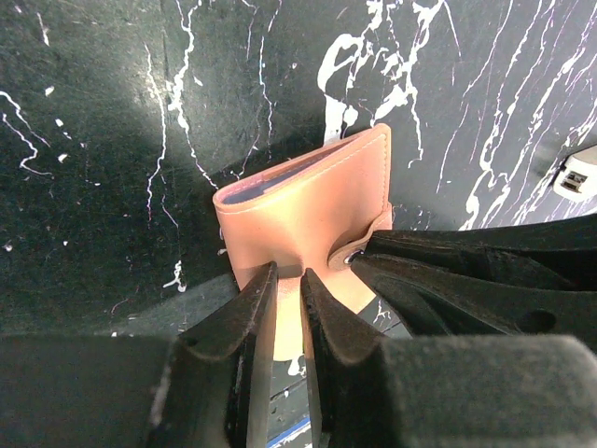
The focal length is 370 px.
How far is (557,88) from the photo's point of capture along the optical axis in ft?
0.790

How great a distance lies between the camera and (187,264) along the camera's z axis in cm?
13.7

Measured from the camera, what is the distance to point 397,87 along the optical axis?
152 millimetres

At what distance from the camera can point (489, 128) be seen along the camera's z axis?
0.709ft

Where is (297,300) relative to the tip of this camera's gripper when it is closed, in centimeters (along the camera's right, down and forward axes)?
(0.4, 1.4, 1.6)

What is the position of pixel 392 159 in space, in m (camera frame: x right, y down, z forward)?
(0.048, -0.032, 0.176)

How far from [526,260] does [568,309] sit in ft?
0.096

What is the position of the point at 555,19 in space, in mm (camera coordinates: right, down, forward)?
(141, -111, 194)

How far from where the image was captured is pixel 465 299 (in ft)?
0.373

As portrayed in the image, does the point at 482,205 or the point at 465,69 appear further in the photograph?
the point at 482,205

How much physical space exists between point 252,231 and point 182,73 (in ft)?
0.177

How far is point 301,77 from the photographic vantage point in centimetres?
12.2

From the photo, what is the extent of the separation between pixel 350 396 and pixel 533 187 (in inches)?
13.55

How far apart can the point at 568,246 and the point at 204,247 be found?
11.9 centimetres

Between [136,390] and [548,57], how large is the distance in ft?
0.880

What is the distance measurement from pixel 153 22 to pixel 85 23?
0.015m

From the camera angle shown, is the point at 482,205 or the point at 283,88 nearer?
the point at 283,88

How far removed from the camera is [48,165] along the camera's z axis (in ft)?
0.303

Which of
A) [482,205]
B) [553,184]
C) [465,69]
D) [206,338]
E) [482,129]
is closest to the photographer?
[206,338]

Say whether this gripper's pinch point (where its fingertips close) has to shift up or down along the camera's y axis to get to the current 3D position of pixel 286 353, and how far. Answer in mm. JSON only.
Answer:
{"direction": "down", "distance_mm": 46}

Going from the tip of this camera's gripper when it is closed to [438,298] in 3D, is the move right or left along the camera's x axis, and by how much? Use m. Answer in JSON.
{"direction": "right", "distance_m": 0.052}

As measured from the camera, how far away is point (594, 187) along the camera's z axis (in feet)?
1.070

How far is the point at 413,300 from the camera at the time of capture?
13.9cm

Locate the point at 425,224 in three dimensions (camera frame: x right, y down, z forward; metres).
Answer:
(0.086, -0.001, 0.235)

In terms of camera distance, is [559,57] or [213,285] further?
[559,57]

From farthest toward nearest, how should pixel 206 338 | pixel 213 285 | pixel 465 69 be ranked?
pixel 465 69
pixel 213 285
pixel 206 338

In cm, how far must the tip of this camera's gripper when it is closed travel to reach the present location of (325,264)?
2.0
